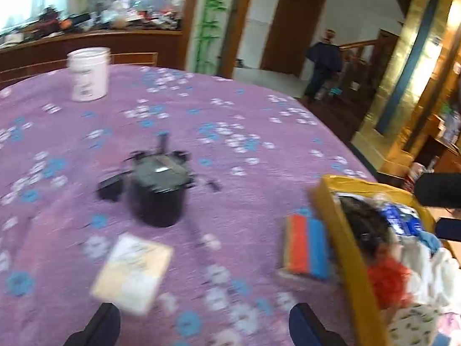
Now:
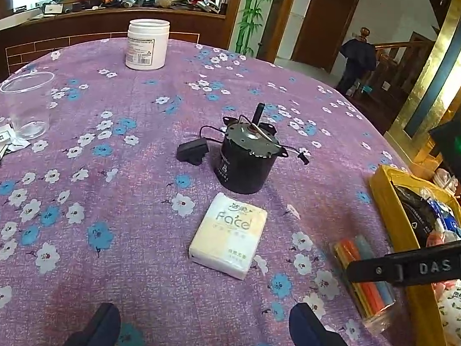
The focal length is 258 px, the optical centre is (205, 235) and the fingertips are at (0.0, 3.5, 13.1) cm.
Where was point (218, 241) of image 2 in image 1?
[115, 285]
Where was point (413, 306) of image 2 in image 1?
[358, 327]
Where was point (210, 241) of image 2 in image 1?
[108, 286]
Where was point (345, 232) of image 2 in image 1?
[276, 256]
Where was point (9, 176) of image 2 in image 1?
out of view
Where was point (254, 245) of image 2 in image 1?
[153, 285]
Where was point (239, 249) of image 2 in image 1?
[136, 291]
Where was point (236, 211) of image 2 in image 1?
[136, 252]
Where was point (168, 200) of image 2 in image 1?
[83, 243]
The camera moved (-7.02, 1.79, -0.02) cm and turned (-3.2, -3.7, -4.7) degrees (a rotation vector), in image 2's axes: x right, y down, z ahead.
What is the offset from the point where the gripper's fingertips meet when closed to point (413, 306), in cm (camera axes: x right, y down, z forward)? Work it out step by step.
Match in image 1: (358, 327)
Lens distortion: too large to triangulate
Depth ~ 20.6 cm
Right of the camera ~ 22.8 cm
Down from the camera ~ 7.7 cm
Offset = (right, down, depth) - fingertips = (22.8, 7.7, 20.6) - (0.0, 3.5, 13.1) = (22.8, 4.2, 7.5) cm
Between the fingers? no
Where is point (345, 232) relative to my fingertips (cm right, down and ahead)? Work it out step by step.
Match in image 1: (276, 256)
Lens distortion: too large to triangulate
Depth ~ 26.4 cm
Right of the camera ~ 16.1 cm
Down from the camera ~ -0.4 cm
Offset = (right, down, depth) - fingertips = (16.1, -0.4, 26.4) - (0.0, 3.5, 13.1) = (16.1, -3.9, 13.3) cm
Between the fingers? no
